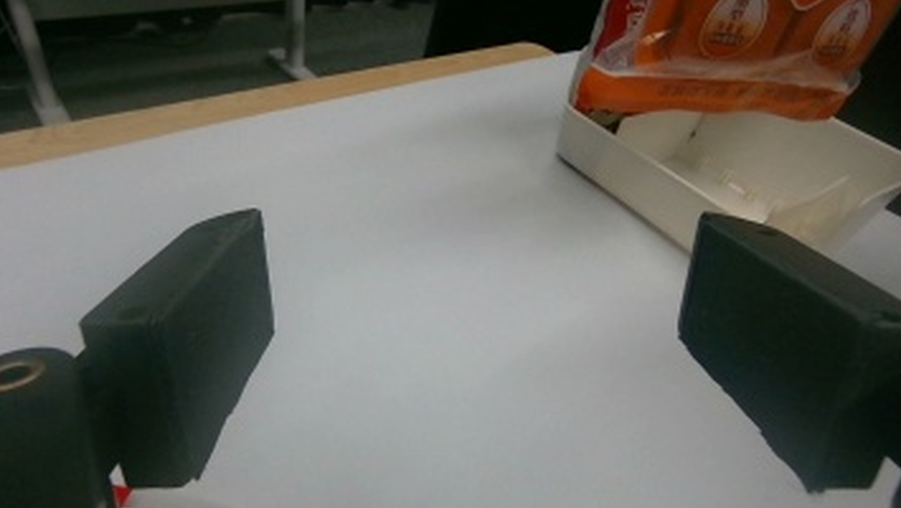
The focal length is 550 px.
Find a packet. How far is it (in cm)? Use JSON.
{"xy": [724, 36], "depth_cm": 30.1}
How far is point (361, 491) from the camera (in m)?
0.239
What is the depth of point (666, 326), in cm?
35.3
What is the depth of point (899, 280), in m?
0.445
